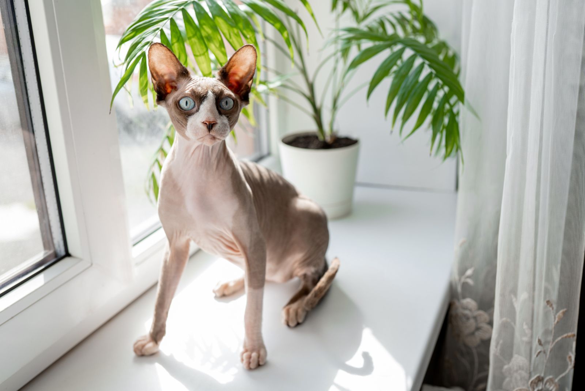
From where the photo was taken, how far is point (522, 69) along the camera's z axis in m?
0.69

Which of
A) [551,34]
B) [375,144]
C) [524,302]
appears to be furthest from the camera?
[375,144]

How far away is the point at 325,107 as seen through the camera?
1.42 metres

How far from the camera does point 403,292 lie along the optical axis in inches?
37.4

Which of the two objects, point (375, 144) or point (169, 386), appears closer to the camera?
point (169, 386)

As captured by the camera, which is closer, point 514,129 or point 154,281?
point 514,129

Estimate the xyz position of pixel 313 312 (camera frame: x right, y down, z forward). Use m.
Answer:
(0.04, 0.20, 0.89)

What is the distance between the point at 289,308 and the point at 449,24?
0.81 meters

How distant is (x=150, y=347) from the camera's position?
0.77 meters

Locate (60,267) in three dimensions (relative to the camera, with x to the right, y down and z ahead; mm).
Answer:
(-357, 110, 792)

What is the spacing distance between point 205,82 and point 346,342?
0.46 metres

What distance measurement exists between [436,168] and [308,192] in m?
0.39

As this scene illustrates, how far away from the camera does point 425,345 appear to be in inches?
32.0

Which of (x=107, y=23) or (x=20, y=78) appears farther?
(x=107, y=23)

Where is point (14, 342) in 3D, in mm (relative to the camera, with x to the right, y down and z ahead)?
(-376, 198, 695)

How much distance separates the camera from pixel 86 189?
0.79 metres

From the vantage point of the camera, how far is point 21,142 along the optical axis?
73 cm

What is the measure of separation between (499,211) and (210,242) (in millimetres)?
509

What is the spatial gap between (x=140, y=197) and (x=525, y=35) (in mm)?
743

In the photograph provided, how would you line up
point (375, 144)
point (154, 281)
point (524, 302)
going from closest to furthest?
point (524, 302)
point (154, 281)
point (375, 144)

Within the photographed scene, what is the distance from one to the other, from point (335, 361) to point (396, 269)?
31cm

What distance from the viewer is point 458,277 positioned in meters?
0.96

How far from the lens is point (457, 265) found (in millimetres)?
955
